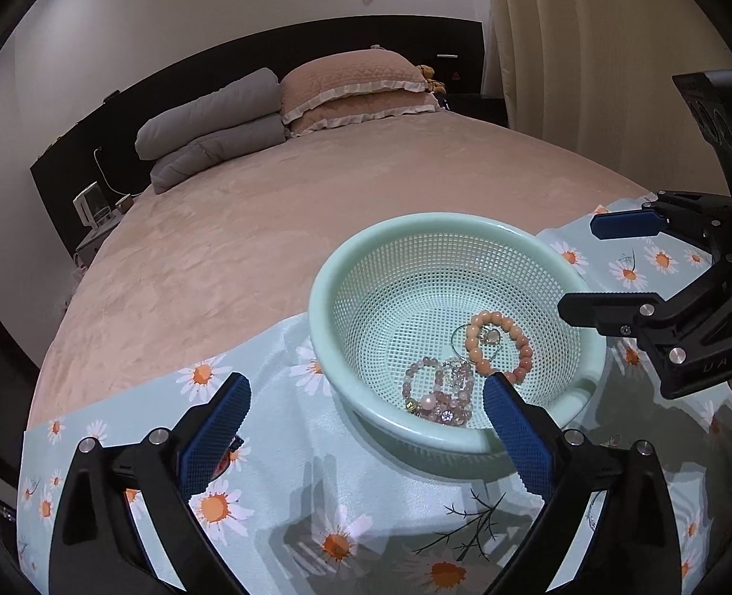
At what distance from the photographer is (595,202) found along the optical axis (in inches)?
15.15

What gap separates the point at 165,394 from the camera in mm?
235

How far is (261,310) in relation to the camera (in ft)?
0.992

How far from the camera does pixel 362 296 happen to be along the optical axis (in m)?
0.247

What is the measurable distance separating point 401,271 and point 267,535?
9.78 inches

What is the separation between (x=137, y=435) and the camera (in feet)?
0.663

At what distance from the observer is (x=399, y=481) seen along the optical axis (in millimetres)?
165

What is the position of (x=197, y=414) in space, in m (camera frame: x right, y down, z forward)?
(-0.054, 0.038, 0.077)

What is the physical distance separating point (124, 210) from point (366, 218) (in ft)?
4.357

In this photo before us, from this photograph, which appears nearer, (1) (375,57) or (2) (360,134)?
(2) (360,134)

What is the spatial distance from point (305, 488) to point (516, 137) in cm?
98.0

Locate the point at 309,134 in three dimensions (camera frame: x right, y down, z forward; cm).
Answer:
(-22.5, -64.9, 102.5)

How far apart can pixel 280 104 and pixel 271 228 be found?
858mm

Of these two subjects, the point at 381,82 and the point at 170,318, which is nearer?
the point at 170,318

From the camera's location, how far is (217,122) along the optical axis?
0.860m

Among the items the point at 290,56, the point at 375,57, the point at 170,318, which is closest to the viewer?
the point at 170,318

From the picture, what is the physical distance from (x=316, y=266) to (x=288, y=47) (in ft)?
4.643

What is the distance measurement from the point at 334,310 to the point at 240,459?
0.470 feet

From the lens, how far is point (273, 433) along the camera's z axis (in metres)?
0.203

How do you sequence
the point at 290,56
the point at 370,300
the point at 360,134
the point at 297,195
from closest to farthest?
the point at 370,300 → the point at 297,195 → the point at 360,134 → the point at 290,56

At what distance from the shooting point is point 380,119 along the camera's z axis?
3.442 ft

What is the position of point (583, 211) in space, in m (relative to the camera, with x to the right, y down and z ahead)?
(0.353, -0.137, 0.366)

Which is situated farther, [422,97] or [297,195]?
[422,97]
